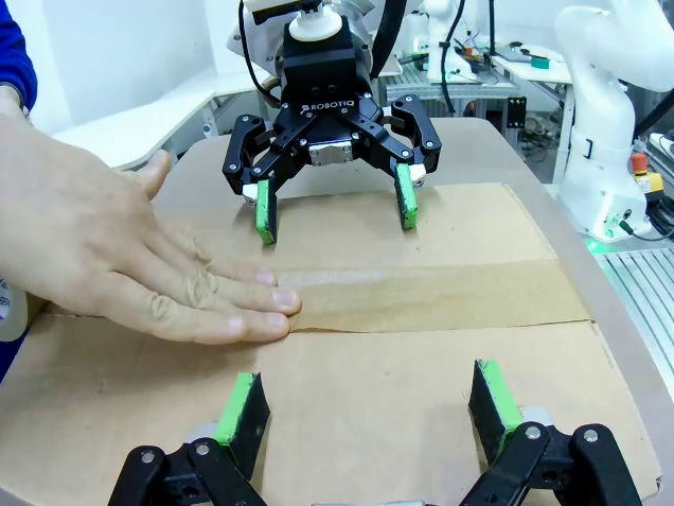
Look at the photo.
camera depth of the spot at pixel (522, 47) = 192.5 cm
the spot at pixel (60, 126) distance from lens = 131.7 cm
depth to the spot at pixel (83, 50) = 128.4 cm
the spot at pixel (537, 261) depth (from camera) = 20.7 cm
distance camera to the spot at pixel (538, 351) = 14.9 cm
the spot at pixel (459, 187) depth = 28.4 cm
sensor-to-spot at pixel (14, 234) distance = 11.5 cm
